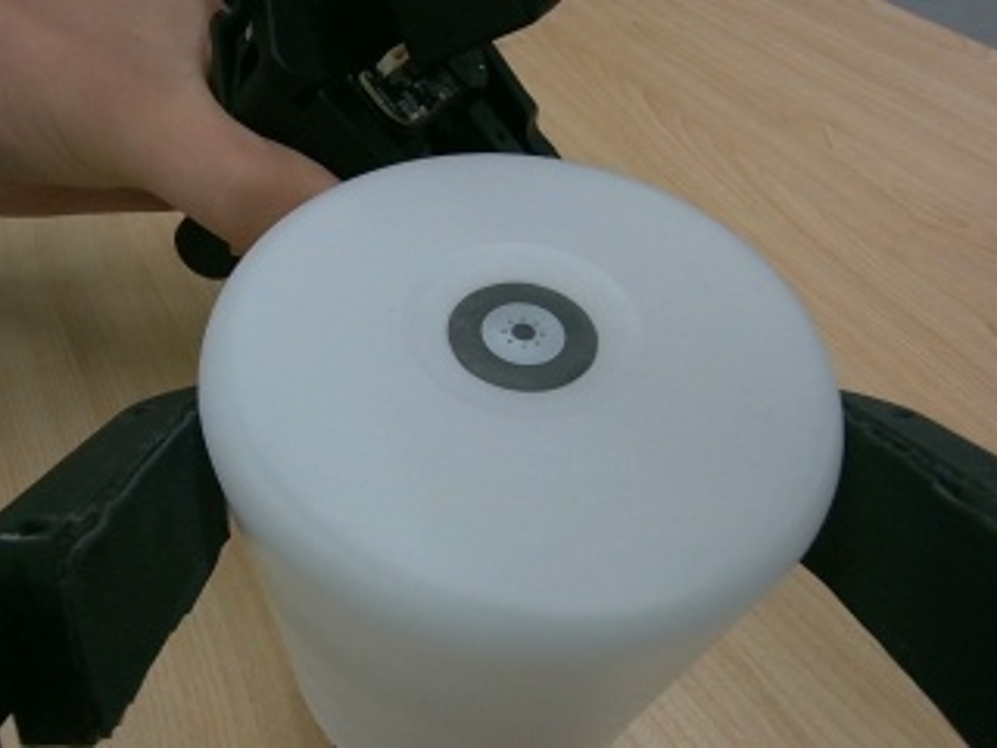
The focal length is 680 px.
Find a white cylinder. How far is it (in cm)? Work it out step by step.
Position in the image: (521, 406)
Edges: (254, 550), (814, 331)
Size in the image = √((814 − 254)² + (550 − 331)²) = 601 px
True size ≈ 7.0 cm
Distance = focal length × true size / size in the image = 680 × 7.0 / 601 = 7.9 cm
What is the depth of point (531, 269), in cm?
8.6
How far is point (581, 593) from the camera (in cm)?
6.1
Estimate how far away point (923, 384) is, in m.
0.242
